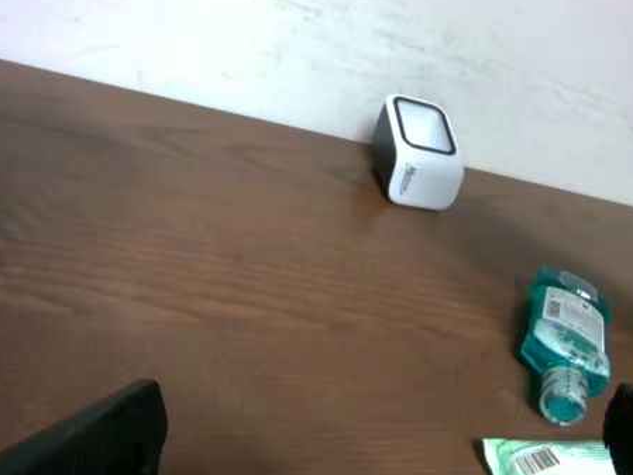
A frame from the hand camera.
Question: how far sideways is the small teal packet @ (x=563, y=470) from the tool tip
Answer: right: 0.108 m

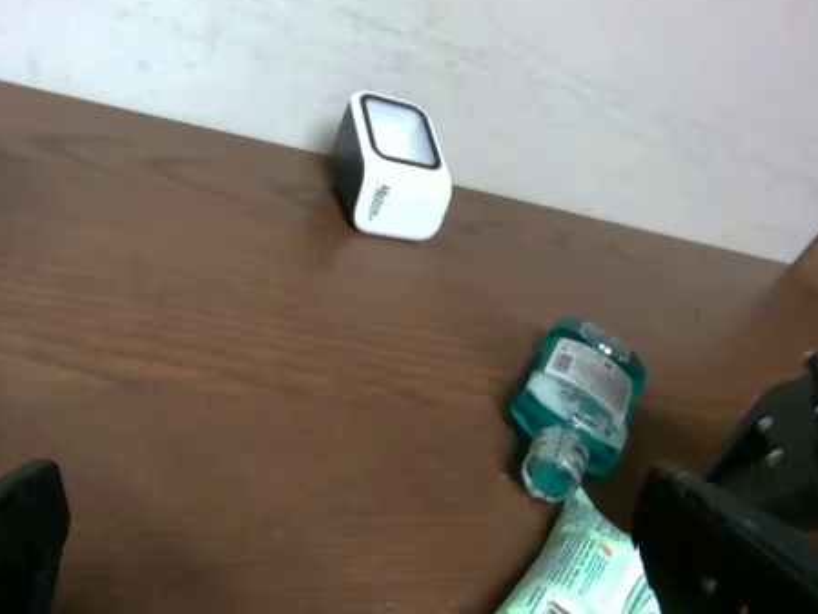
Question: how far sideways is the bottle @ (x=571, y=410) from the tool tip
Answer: right: 0.135 m

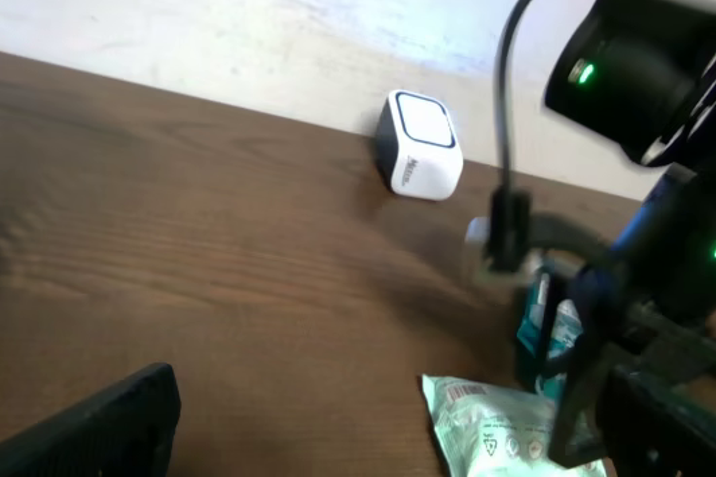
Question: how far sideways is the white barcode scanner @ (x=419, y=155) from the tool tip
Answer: right: 0.037 m

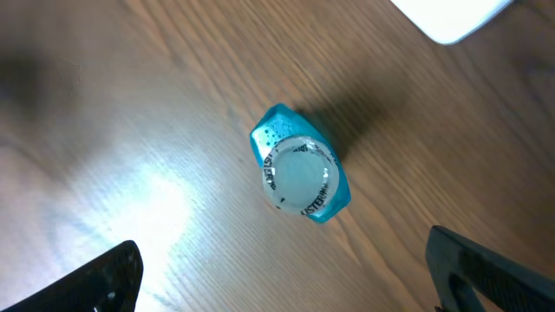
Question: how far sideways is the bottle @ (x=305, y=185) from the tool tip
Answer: right: 0.012 m

